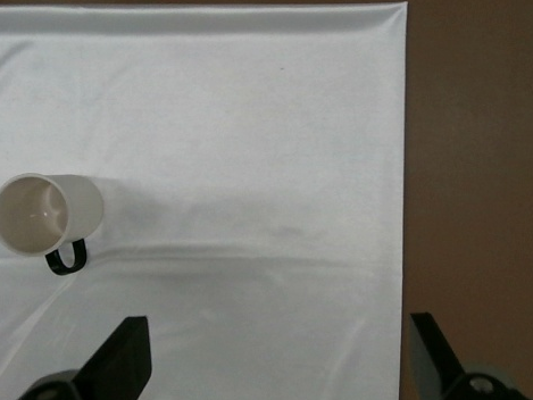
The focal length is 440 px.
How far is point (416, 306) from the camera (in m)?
0.566
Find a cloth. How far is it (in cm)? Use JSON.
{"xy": [234, 133], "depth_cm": 57.2}
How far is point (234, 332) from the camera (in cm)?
57.2
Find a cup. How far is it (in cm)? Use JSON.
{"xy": [42, 213], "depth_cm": 57.4}
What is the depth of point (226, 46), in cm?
57.1
